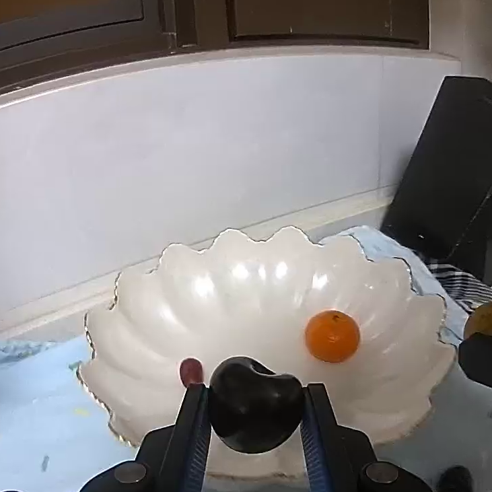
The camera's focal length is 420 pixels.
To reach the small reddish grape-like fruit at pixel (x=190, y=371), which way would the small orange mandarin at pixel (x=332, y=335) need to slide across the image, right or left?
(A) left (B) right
A
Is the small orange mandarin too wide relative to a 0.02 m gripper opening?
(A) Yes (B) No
A
